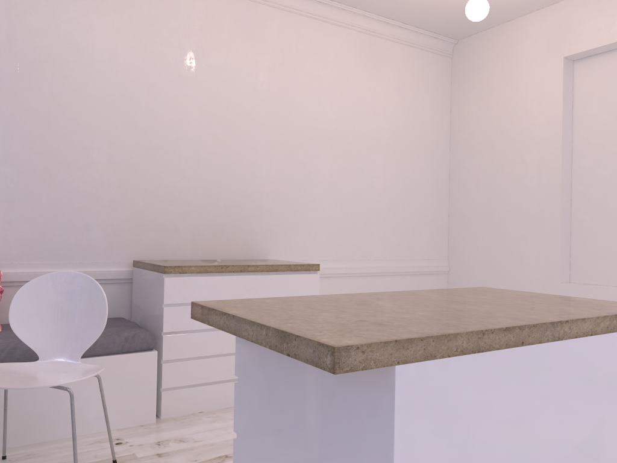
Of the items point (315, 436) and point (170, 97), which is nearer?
point (315, 436)

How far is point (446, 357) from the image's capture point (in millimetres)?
1006

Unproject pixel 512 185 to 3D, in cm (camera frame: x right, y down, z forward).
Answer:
(175, -39, 458)

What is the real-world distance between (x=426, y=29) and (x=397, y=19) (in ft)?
1.23

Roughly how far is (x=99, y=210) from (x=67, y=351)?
1.27 m

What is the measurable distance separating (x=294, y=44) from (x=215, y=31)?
67 cm

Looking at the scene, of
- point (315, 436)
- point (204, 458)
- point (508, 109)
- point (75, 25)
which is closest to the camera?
point (315, 436)

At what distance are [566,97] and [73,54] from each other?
3.62 m

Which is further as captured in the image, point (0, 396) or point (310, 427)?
point (0, 396)

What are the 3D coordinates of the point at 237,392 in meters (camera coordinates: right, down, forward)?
(-0.19, 0.44, 1.47)

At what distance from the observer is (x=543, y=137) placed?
14.2 ft

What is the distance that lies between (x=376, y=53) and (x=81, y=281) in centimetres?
331

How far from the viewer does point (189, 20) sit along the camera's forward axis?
375 centimetres

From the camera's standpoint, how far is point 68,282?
2.41 meters

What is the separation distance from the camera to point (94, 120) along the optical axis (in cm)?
341

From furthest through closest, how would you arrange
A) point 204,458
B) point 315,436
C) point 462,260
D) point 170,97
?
point 462,260 > point 170,97 > point 204,458 > point 315,436

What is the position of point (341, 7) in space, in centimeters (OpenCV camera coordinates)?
(27, -184, 439)

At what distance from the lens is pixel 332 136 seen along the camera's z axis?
442cm

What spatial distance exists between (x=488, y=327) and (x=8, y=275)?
2945 mm

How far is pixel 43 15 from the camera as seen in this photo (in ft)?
10.7

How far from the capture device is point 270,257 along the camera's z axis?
13.5ft

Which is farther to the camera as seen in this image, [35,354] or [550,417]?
[35,354]

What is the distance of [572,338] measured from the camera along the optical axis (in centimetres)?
123
